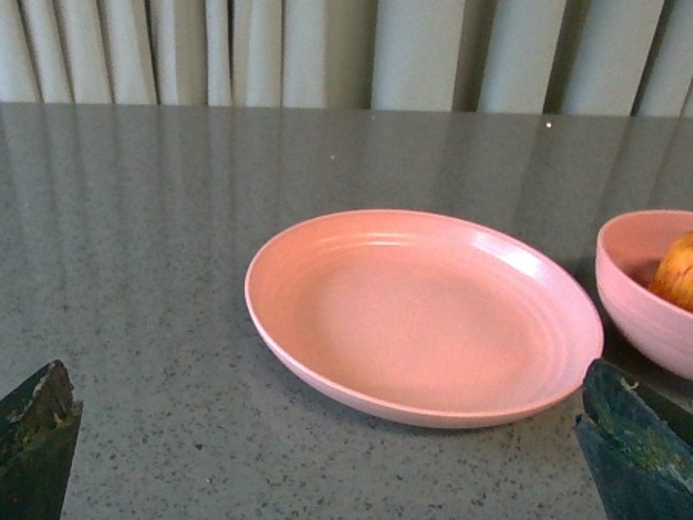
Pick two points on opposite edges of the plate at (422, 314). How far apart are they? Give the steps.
True size ≈ 18.5 cm
Opposite edges: (246, 284), (600, 354)
Size in the image = √((600 - 246)² + (354 - 284)²) = 361 px
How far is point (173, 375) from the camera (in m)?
0.322
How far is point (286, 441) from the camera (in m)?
0.282
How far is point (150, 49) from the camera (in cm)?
71.5
